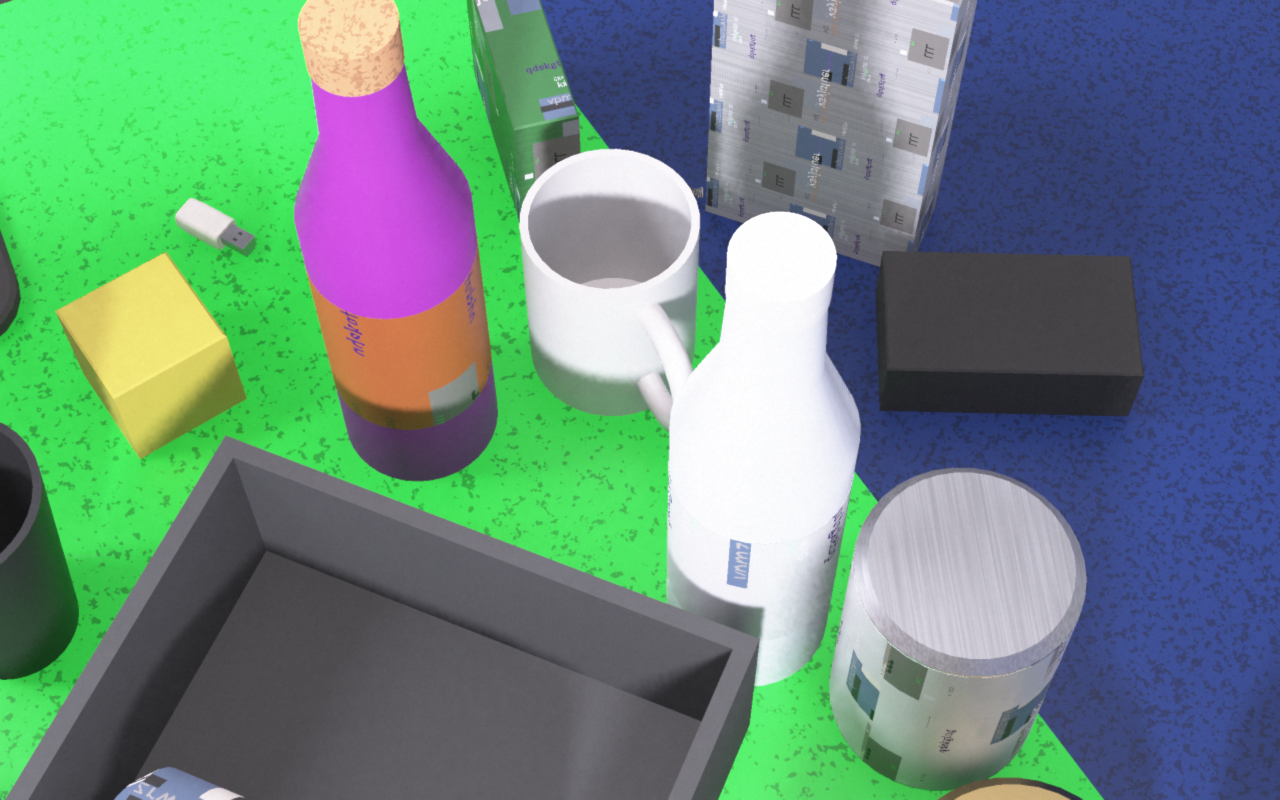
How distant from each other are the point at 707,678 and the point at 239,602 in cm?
18.3

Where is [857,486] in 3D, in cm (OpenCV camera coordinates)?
(8.4, 3.3, 78.8)

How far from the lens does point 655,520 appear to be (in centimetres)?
78.1

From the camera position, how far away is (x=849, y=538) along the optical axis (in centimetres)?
77.7

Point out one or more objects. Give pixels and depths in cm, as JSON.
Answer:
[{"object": "box", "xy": [522, 90], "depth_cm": 79.9}, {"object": "bottle", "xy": [391, 254], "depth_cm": 66.6}]

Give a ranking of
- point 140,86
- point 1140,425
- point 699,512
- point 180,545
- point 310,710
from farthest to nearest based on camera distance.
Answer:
point 140,86
point 1140,425
point 310,710
point 180,545
point 699,512

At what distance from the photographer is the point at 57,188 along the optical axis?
863mm

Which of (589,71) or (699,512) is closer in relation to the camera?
(699,512)

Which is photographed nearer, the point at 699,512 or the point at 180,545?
the point at 699,512

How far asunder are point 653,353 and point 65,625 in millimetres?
238

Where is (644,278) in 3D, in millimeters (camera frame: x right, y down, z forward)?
(2, -49, 829)

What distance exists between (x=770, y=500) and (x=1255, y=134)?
366mm

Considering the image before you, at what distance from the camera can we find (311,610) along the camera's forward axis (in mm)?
759

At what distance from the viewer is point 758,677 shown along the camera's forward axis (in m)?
0.74

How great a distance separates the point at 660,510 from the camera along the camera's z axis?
783mm

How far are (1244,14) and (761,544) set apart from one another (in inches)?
16.23

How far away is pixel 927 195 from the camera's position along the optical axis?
80.9 centimetres

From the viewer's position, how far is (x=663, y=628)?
2.235ft
